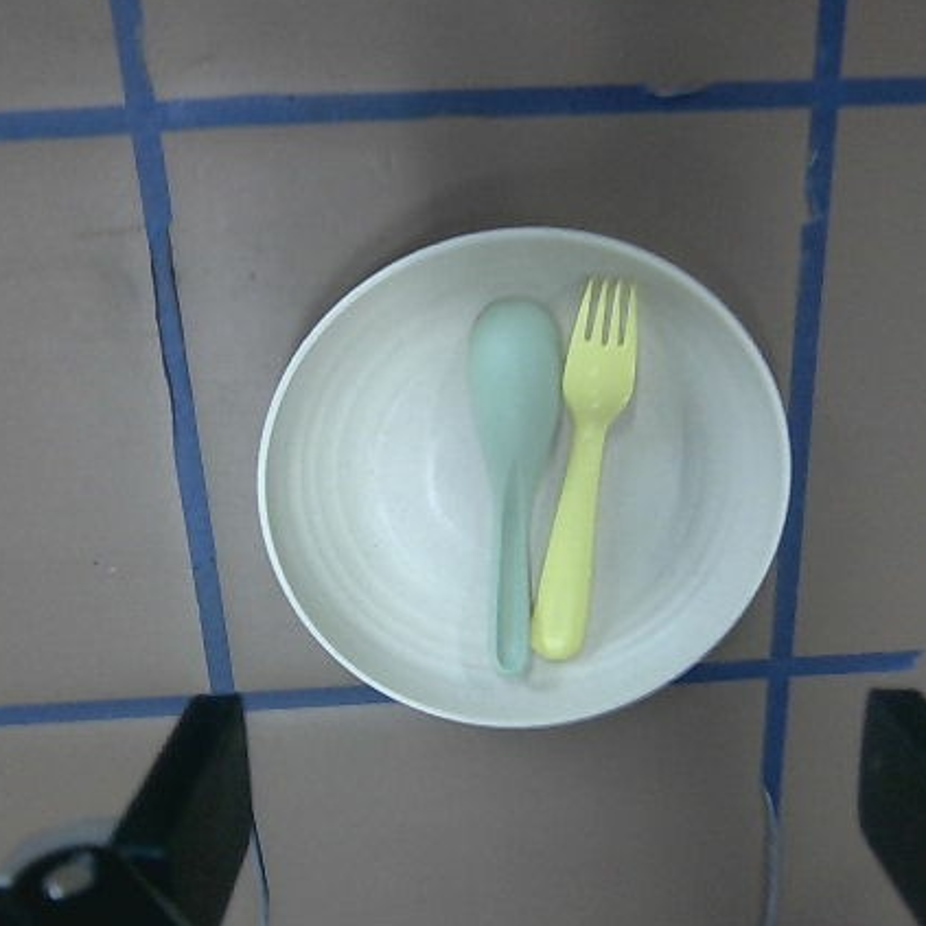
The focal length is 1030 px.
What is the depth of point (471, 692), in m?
0.423
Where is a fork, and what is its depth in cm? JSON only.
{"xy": [600, 366], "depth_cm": 37.7}
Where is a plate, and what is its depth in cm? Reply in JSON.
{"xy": [371, 476], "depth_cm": 40.8}
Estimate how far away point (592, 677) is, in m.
0.430
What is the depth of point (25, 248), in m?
0.367
